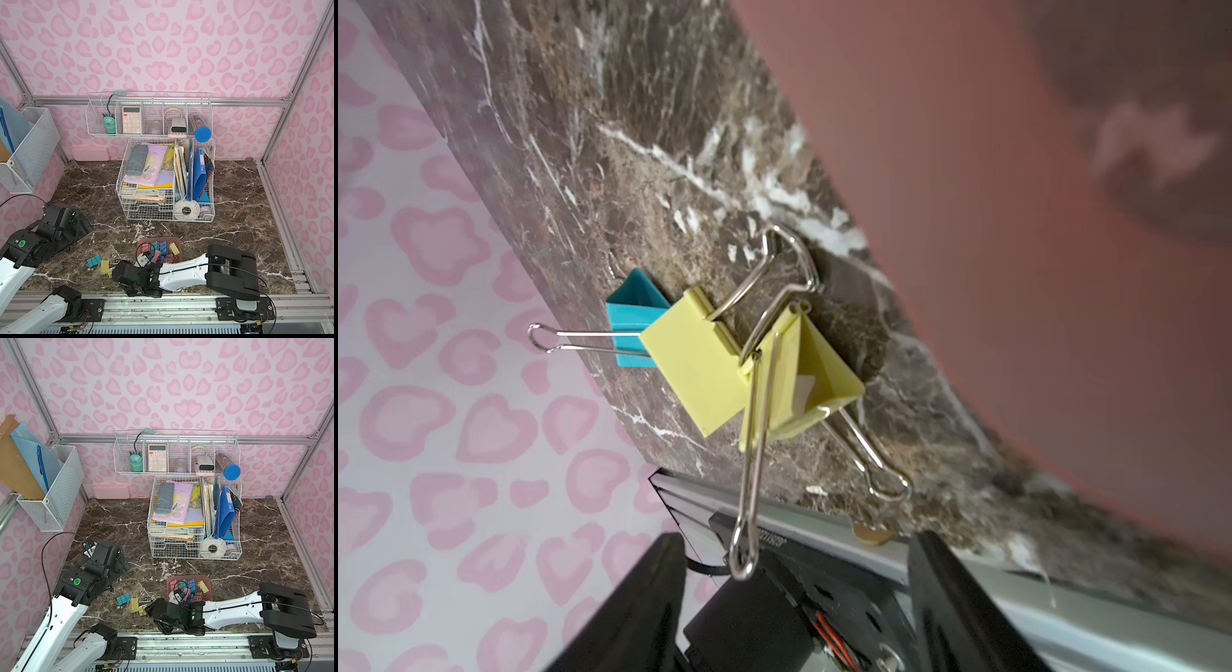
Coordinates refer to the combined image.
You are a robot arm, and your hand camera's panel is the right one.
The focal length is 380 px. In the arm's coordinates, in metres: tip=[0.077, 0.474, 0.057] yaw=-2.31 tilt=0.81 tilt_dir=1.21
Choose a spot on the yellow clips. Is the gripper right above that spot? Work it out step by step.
Yellow clips: pixel (799, 377)
Going straight down, the gripper lands at: (894, 439)
Gap right in the image ≈ -0.023 m
Gap up in the image ≈ 0.022 m
Image right, in the arm's axes = (cos(yaw), sin(yaw)) = (cos(-2.31), sin(-2.31)) = (-0.674, -0.739)
Image up, in the arm's axes = (-sin(yaw), cos(yaw)) = (0.739, -0.674)
Move = gap right × image right + gap up × image up = -0.023 × (-0.674, -0.739) + 0.022 × (0.739, -0.674) = (0.032, 0.002) m
New position = tip + move = (0.077, 0.474) + (0.032, 0.002) = (0.109, 0.476) m
Length of the move = √(0.032² + 0.002²) = 0.032 m
Lined up (within 0.02 m)? 0.032 ≥ 0.02, so no
